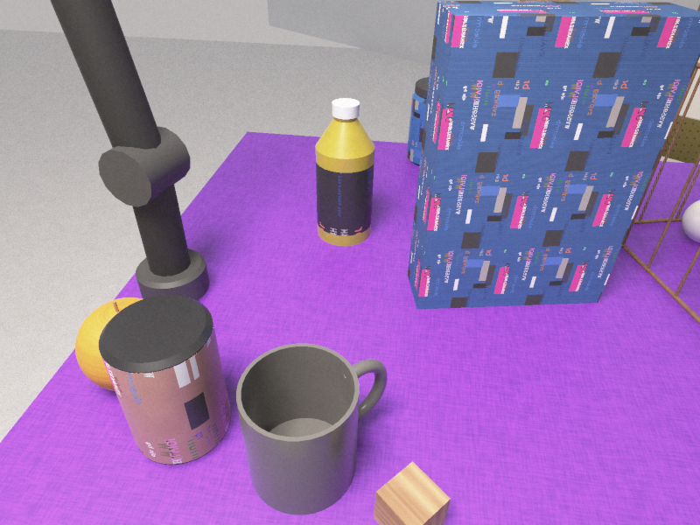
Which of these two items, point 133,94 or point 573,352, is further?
point 573,352

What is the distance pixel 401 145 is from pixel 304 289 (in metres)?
0.416

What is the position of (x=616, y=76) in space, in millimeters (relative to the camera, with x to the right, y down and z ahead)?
(208, -145, 390)

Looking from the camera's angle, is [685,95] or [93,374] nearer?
[93,374]

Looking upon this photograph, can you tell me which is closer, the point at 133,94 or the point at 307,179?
the point at 133,94

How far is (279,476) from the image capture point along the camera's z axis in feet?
1.049

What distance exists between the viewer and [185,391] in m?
0.333

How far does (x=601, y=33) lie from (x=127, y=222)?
7.342ft

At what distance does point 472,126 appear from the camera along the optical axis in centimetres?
40.5

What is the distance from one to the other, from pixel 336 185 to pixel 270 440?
331 millimetres

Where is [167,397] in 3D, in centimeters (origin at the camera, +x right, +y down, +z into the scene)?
(-12.0, 8.9, 32.8)

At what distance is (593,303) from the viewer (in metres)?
0.535

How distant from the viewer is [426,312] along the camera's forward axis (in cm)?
51.7

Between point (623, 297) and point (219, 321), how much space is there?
432mm

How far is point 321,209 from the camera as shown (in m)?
0.598

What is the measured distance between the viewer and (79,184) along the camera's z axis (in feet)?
8.357

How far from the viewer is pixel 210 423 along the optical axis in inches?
14.42
